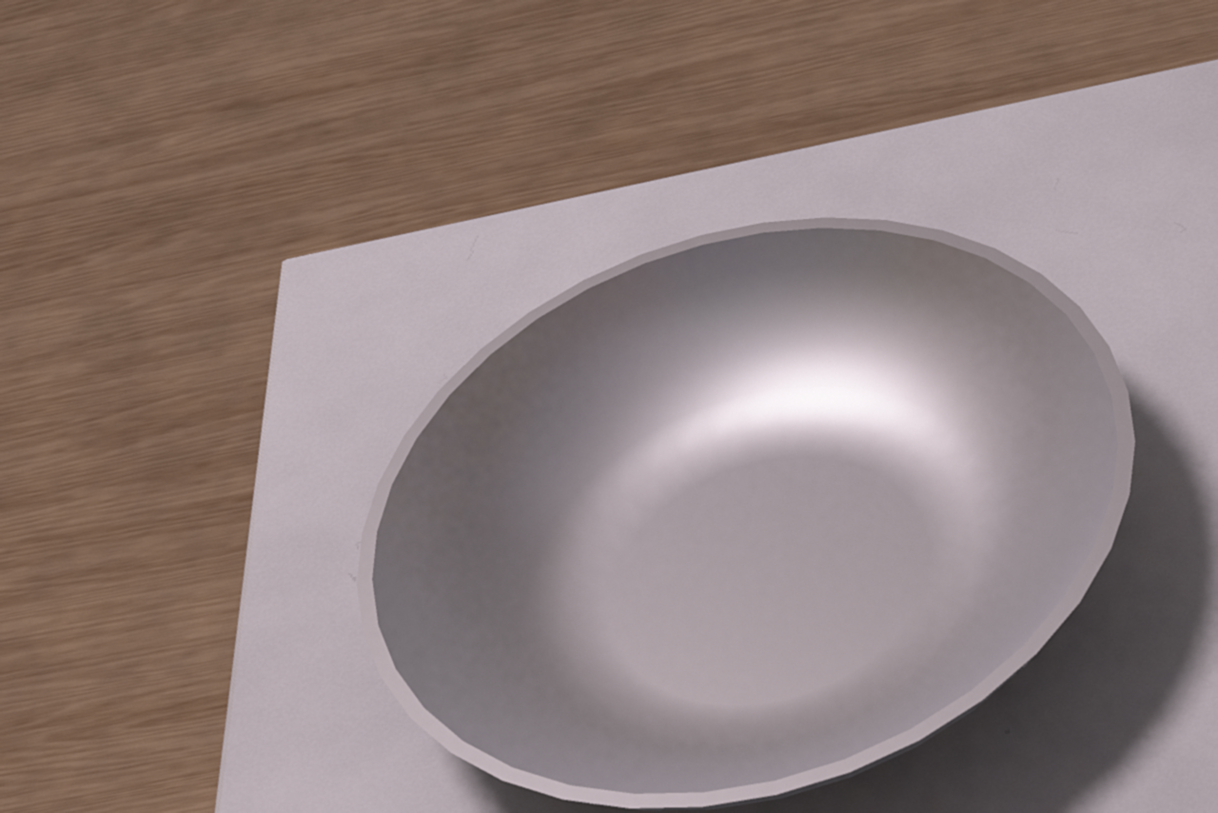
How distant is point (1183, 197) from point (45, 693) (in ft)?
4.672

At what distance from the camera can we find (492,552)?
2.004 ft

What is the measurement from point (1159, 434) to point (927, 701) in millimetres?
79

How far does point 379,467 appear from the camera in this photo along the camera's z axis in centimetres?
65.4

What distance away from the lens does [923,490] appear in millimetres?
601

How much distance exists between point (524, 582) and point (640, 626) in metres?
0.026

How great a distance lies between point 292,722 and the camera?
2.000ft

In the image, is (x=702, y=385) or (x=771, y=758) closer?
(x=771, y=758)

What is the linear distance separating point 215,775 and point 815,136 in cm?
60.6

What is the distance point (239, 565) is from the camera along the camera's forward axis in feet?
6.581

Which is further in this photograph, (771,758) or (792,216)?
(792,216)

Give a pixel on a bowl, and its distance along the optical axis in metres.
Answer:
[746, 514], 0.609 metres

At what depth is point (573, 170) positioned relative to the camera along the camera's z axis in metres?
2.195

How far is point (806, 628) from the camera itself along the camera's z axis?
1.917 feet

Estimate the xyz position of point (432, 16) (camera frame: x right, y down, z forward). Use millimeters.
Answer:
(-131, -290, 2373)

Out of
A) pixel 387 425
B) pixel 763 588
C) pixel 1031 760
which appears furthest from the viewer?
pixel 387 425

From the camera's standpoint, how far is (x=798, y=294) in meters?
0.628

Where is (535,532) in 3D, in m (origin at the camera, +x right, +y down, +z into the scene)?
(-0.014, 0.024, 0.616)
